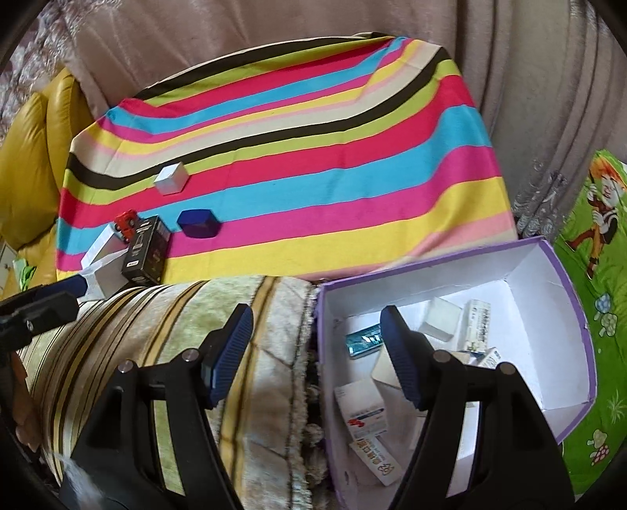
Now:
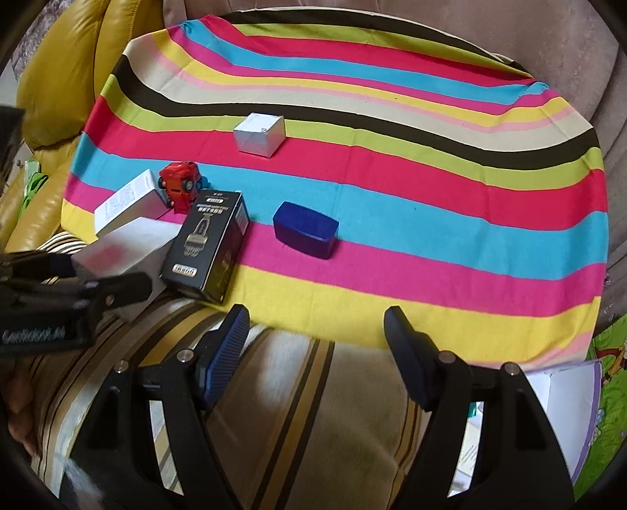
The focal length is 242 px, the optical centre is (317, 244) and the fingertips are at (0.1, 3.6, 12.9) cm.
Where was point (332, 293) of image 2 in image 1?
[218, 254]
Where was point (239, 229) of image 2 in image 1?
[163, 237]
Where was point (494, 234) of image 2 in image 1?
[348, 175]
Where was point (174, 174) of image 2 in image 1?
[122, 218]
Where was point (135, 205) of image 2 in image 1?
[104, 248]
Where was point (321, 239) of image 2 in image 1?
[202, 223]
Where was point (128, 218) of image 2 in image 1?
[100, 257]
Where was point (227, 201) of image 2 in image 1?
[151, 221]
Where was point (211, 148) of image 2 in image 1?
[146, 200]
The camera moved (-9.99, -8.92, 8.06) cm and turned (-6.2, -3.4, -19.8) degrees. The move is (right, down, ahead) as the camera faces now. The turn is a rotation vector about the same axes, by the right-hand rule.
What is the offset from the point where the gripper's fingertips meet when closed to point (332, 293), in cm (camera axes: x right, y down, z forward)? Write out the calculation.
Same point in image 1: (218, 254)
Lens distortion: small
With the camera's turn undone = (218, 254) rotated by (6.2, 3.4, 19.8) degrees = (240, 197)
Shift in y = 197 − 293 = -96 px
Pixels from centre = 197 − 244 = -47 px
Depth = (focal length × move down − pixels from centre × move ahead) / shift = (242 × (-8.92) − (-47) × 8.06) / (-96) = (-2158.64 − (-378.82)) / (-96) = -1779.82 / (-96) = 18.5 cm
Right of the camera = (x − centre x) × depth / focal length = (332 − 317) × 18.5 / 242 = 1.1 cm
Down from the camera = (y − centre y) × depth / focal length = (293 − 244) × 18.5 / 242 = 3.7 cm
Offset = (right, down, depth) − fingertips = (1.1, 3.7, 18.5) − (0.1, 3.6, 12.9) = (1.0, 0.1, 5.6) cm
Between the fingers? no
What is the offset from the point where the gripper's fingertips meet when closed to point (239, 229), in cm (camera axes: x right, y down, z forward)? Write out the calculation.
Same point in image 1: (163, 237)
Lens distortion: too large to triangulate
Depth ≈ 18.9 cm
Right of the camera ≈ -6.3 cm
Down from the camera ≈ -1.2 cm
Offset = (right, down, depth) − fingertips = (-6.3, -1.2, 18.9) − (0.1, 3.6, 12.9) = (-6.4, -4.8, 6.0) cm
Between the fingers? no
